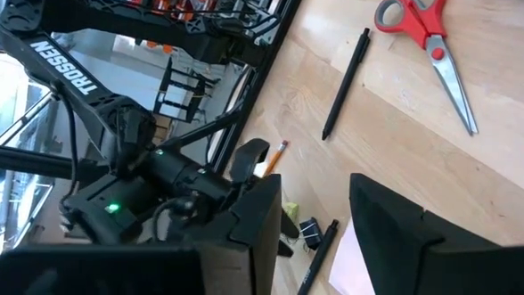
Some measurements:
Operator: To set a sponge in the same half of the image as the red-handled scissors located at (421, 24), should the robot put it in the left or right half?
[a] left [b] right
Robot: b
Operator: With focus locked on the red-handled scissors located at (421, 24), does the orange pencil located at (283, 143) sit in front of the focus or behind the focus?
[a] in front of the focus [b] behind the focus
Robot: b
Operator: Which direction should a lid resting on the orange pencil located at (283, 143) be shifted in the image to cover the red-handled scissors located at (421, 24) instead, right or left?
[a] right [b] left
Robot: a
